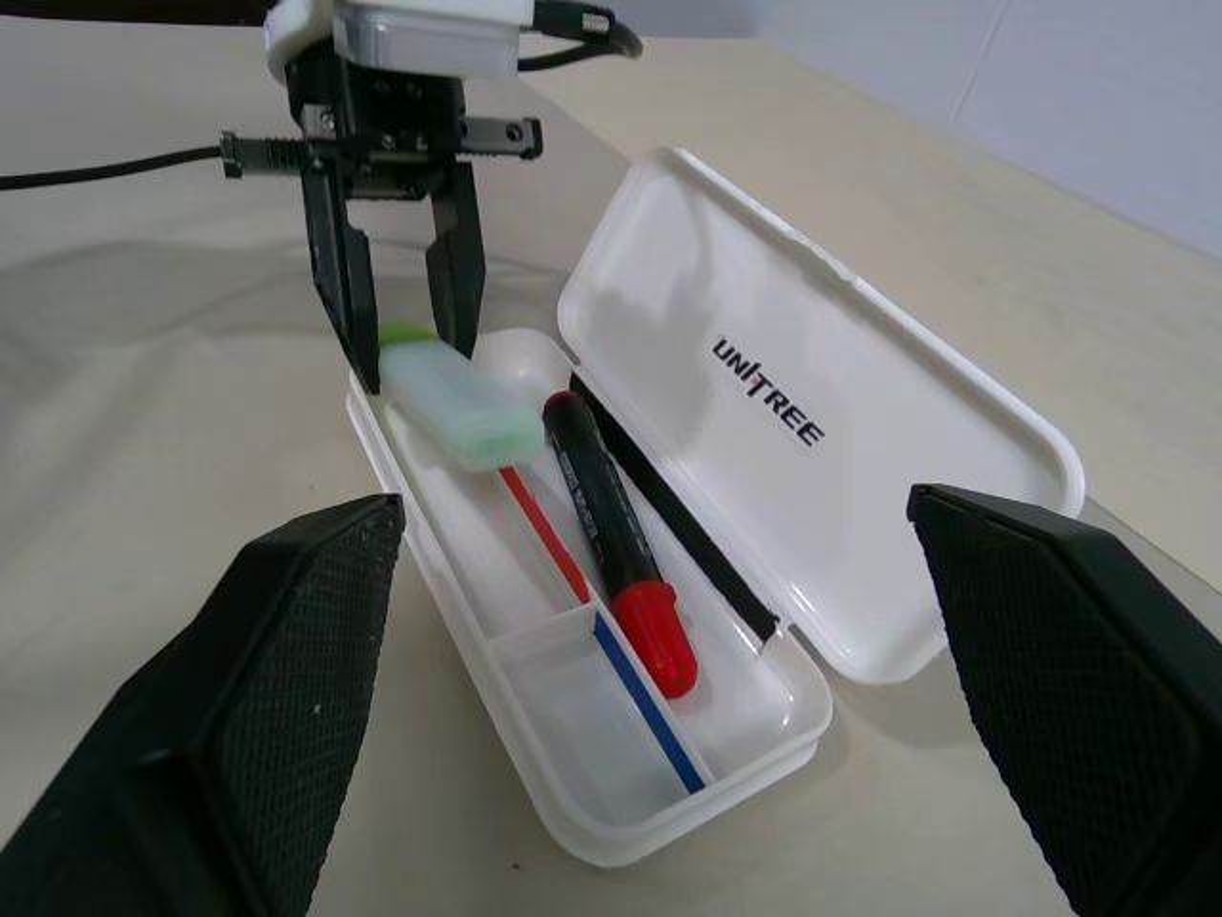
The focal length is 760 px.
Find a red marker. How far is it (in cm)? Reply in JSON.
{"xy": [642, 597], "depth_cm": 23.4}
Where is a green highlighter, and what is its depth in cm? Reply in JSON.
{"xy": [485, 428], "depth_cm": 23.2}
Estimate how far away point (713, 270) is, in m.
0.282
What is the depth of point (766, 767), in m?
0.204
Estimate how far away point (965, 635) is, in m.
0.088
